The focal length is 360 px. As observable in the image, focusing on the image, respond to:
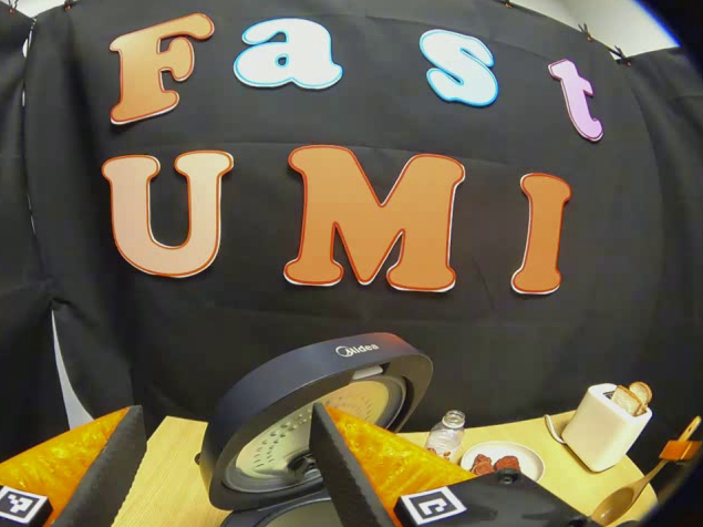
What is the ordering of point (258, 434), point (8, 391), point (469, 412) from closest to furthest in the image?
point (258, 434) < point (8, 391) < point (469, 412)

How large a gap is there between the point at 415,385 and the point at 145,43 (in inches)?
36.64

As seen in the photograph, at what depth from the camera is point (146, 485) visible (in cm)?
43.2

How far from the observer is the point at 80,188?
67.2cm

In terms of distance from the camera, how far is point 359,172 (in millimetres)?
679

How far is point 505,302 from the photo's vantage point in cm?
76.7

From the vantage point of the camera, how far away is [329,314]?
0.728 meters

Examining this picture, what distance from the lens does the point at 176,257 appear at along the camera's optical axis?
0.691 metres

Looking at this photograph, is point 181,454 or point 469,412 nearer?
point 181,454

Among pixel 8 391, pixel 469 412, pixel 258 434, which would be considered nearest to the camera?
pixel 258 434

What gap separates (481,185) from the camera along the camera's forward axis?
71.9 cm

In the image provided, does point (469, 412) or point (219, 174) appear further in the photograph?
point (469, 412)

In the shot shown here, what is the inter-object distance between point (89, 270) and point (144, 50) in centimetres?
66.3

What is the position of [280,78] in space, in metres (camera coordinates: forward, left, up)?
(0.644, 0.114, 0.443)

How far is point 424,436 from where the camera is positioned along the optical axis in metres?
0.730

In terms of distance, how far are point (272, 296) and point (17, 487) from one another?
0.675 m

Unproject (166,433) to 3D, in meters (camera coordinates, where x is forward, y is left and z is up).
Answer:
(0.616, 0.373, -0.436)

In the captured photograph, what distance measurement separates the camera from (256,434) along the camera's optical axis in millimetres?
215

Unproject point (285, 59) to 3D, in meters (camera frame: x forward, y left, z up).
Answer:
(0.638, 0.100, 0.497)

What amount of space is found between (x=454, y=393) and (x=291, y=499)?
0.566 metres

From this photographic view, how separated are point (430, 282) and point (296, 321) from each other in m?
0.297

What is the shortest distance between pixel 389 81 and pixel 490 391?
830mm

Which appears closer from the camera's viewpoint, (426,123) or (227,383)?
(426,123)
